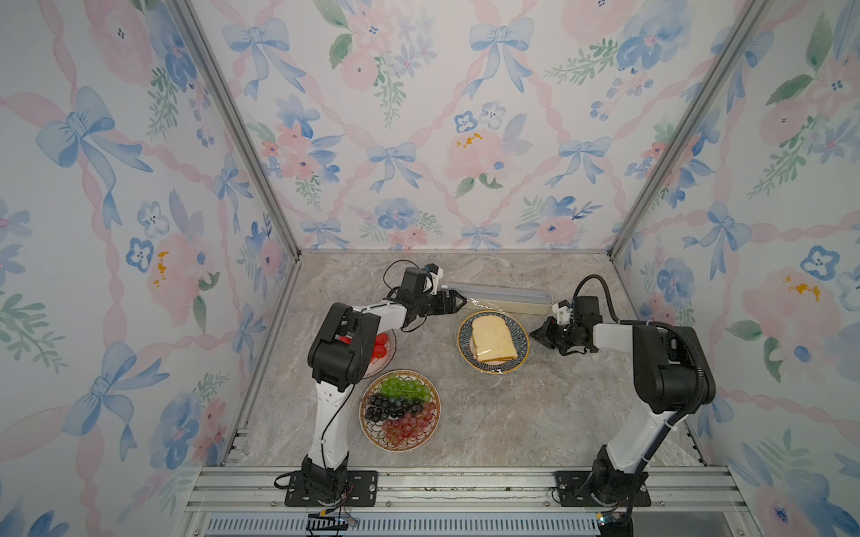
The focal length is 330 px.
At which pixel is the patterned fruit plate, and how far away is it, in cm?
(375, 430), 82.7 cm
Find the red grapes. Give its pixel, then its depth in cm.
(397, 428), 80.7 cm
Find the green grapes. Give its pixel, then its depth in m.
(393, 385), 0.874 m
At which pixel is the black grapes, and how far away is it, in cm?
(379, 407), 83.3 cm
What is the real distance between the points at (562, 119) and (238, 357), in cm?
111.0
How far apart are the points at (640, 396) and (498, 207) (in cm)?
74.2
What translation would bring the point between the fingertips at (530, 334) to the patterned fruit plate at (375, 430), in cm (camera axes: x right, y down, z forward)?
-43.6, 21.0, -18.5
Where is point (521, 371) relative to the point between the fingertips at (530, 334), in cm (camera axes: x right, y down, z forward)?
-4.6, 9.2, -6.9
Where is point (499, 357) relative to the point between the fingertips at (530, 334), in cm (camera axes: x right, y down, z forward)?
-11.1, 5.0, -8.5
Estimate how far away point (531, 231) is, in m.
1.211
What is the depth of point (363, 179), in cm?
104.6
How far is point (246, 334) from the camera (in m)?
0.966
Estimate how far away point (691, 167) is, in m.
0.905
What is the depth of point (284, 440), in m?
0.830
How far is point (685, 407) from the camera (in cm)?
53.0
